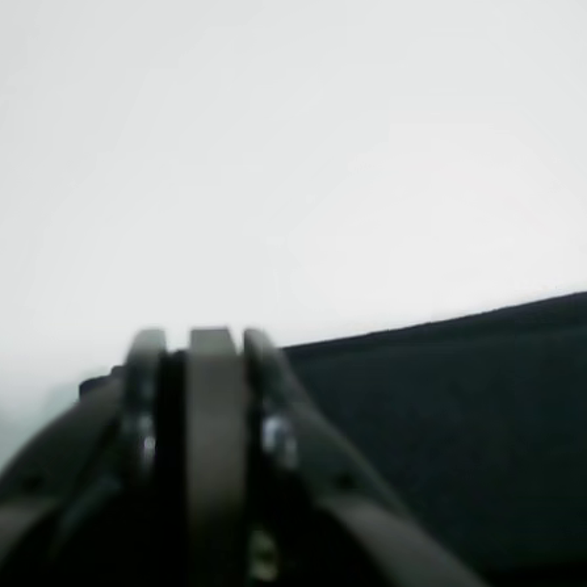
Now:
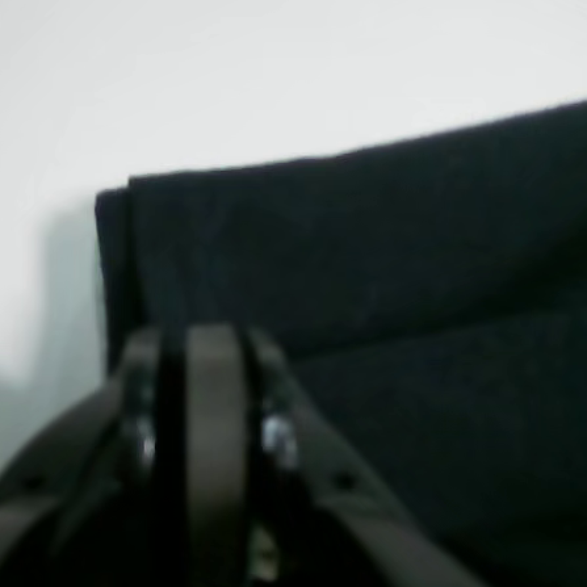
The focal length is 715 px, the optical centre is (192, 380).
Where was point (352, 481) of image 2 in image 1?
on the gripper
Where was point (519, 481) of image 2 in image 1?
out of view
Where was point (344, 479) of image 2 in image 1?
on the gripper
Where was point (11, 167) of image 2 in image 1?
out of view
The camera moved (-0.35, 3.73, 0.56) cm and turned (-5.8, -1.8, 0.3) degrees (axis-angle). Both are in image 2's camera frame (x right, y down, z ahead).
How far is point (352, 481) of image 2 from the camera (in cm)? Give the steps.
Same point in image 1: it moves with the camera, so can't triangulate
Depth: about 8.7 cm
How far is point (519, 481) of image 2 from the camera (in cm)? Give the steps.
Same point in image 1: out of view, so can't triangulate
Depth: about 16.4 cm
